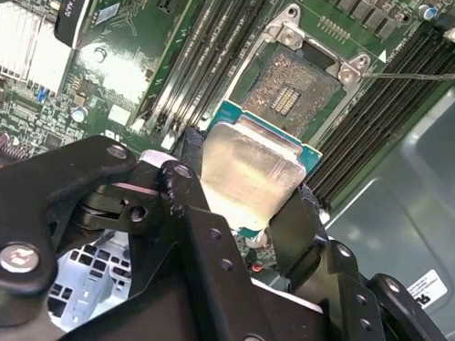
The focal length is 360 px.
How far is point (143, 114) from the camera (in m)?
0.239
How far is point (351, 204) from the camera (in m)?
0.288
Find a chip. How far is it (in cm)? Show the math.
Location: (293, 87)
Opposite edges: (260, 74), (318, 111)
Size in the image = sqrt((318 - 260)**2 + (111 - 74)**2) = 69 px
Physical size ~ 4.8 cm
Depth = focal length * physical size / size in the image = 360 * 4.8 / 69 = 25.0 cm
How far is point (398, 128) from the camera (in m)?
0.254
